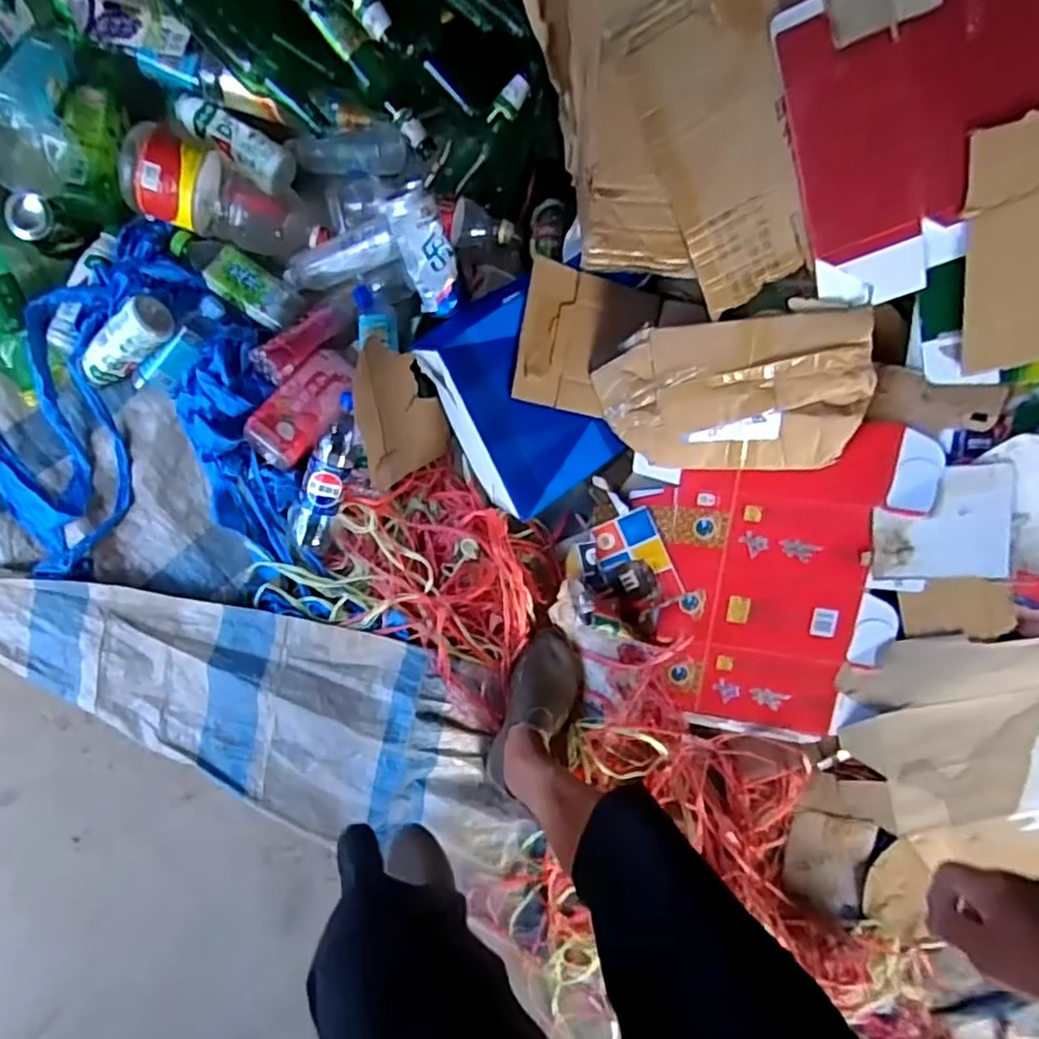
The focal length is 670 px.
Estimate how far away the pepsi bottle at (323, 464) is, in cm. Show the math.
Edge pixels: (351, 396), (298, 552)
True size ≈ 24.5 cm
Size in the image = √((351 - 298)² + (552 - 396)²) = 165 px
Depth = focal length × true size / size in the image = 670 × 24.5 / 165 = 99.5 cm
